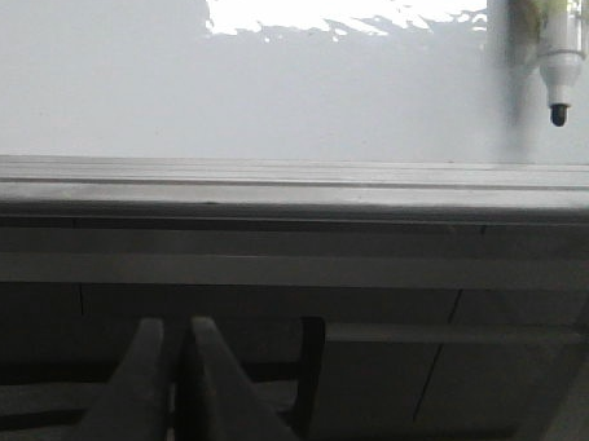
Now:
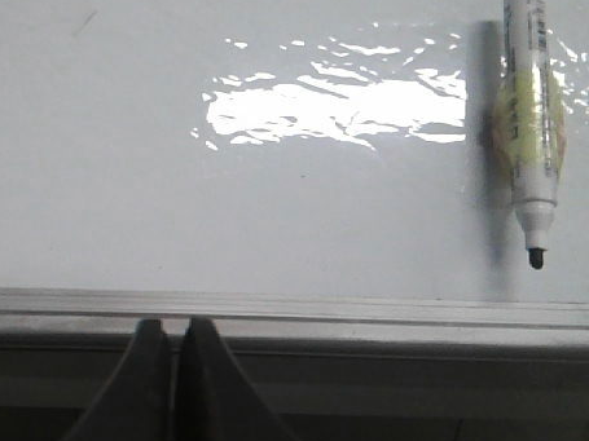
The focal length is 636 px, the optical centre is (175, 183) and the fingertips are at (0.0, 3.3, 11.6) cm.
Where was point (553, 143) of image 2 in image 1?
out of view
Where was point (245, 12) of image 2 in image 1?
out of view
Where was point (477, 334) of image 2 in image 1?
[488, 196]
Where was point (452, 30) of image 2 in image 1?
out of view
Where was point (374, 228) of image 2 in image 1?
[386, 90]
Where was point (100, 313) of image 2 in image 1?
[95, 180]
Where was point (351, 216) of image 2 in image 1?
[361, 78]
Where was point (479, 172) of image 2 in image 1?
[501, 27]
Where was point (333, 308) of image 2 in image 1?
[340, 173]
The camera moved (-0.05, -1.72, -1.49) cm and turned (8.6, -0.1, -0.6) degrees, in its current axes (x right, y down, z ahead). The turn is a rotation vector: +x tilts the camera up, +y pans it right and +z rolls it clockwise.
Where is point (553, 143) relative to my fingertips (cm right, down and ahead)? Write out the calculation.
Match in image 1: out of view, so can't triangulate
Depth by eye ~ 25.8 cm
Right of the camera ~ 15.1 cm
Down from the camera ~ -1.6 cm
Offset = (right, down, depth) - fingertips = (15.1, -1.6, 25.8) - (0.0, 3.3, 11.6) = (15.1, -4.9, 14.2) cm
Between the fingers? no
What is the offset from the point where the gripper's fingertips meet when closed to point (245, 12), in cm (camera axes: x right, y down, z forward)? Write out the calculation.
Match in image 1: out of view, so can't triangulate
Depth by eye ~ 30.0 cm
Right of the camera = (x - centre x) * depth / focal length = (245 - 175) * 30.0 / 636 = 3.3 cm
Down from the camera = (y - centre y) * depth / focal length = (12 - 183) * 30.0 / 636 = -8.1 cm
Offset = (right, down, depth) - fingertips = (3.3, -8.1, 30.0) - (0.0, 3.3, 11.6) = (3.3, -11.4, 18.4) cm
Between the fingers? no
